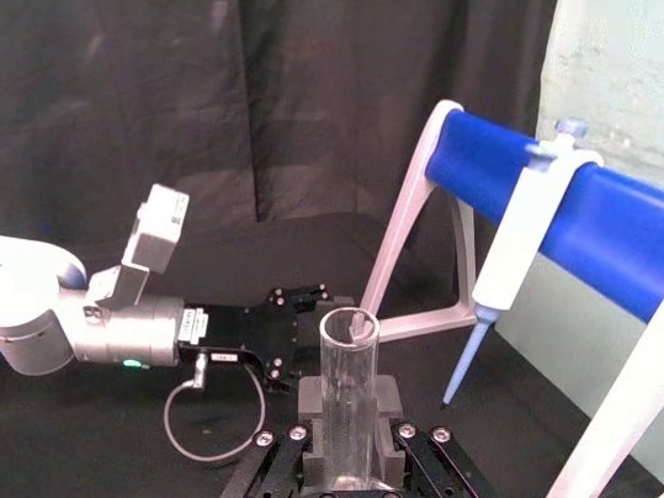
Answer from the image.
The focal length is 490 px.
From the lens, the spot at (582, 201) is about 32.6 centimeters away.
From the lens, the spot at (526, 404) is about 50.5 centimeters away.
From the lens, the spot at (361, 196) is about 90.2 centimeters away.
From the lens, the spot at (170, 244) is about 29.0 centimeters away.
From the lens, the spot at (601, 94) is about 73.4 centimeters away.
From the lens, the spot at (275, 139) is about 79.3 centimeters away.
